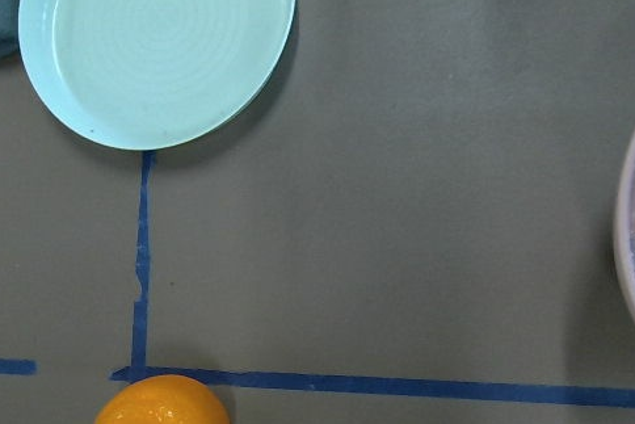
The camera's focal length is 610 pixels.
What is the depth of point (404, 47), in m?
0.363
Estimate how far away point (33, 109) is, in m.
0.410
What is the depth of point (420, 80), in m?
0.360
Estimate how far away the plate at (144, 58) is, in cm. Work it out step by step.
Actual span ≈ 16.9 cm
Edges: (22, 58), (278, 58)
Apparent span = 278 - 22 = 256 px
Distance = focal length * actual span / apparent span = 610 * 16.9 / 256 = 40.3 cm
